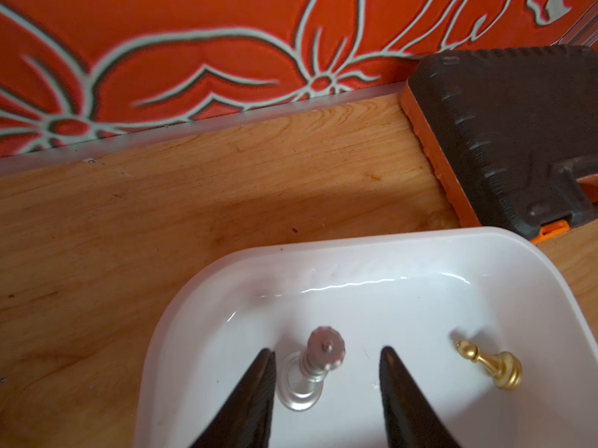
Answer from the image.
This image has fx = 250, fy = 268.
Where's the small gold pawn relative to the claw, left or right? Right
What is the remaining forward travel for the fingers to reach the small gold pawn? 55 mm
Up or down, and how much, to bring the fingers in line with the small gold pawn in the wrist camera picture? Down by 85 mm
